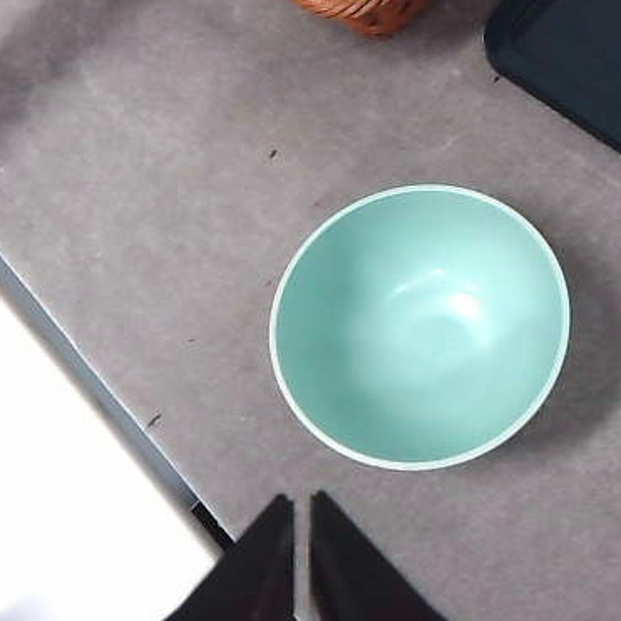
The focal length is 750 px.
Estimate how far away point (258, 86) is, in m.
0.431
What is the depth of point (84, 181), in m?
0.450
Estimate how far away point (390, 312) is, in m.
0.361
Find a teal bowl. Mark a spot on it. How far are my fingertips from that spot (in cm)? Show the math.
Where the fingertips would meet: at (303, 518), depth ≈ 12.3 cm
Teal bowl: at (419, 328), depth ≈ 35.7 cm
Forward = object depth - fingertip depth = 35.7 - 12.3 = 23.4 cm
Right of the fingertips ≈ 5.6 cm
Down from the fingertips ≈ -3.4 cm
Distance = √(forward² + right² + down²) = √(23.4² + 5.6² + (-3.4)²) = 24.3 cm
